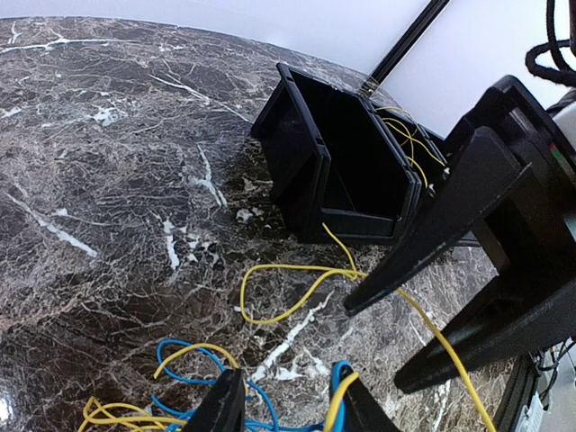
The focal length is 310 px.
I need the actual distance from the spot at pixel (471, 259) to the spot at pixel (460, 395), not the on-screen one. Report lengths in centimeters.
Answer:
Roughly 24.6 centimeters
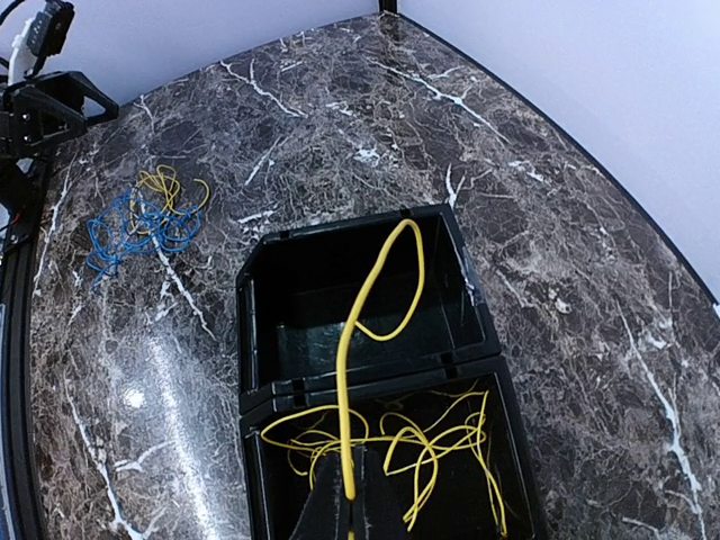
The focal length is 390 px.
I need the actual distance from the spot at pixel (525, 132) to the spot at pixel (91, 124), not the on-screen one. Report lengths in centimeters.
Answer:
Roughly 49.5 centimeters
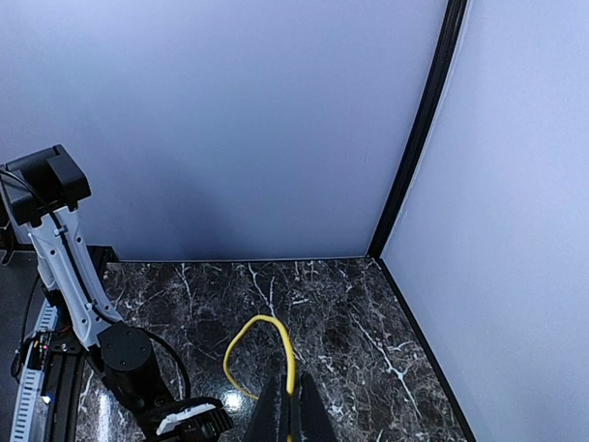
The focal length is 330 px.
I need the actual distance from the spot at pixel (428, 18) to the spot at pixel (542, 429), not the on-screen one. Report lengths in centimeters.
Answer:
Roughly 81.4 centimeters
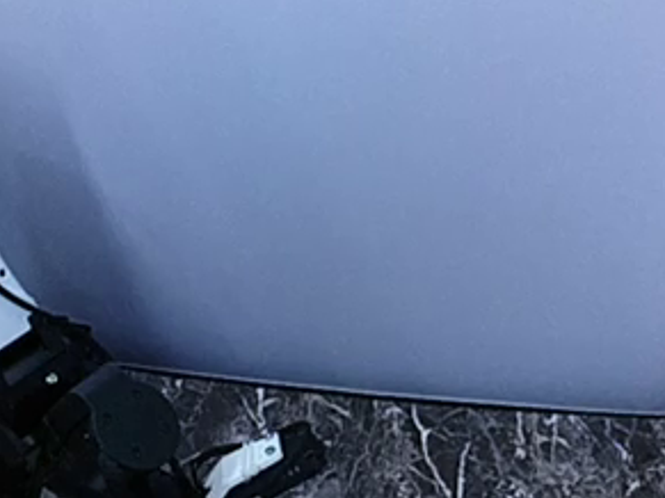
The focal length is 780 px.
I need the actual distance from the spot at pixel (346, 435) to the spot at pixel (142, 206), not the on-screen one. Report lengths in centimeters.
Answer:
Roughly 29.8 centimeters
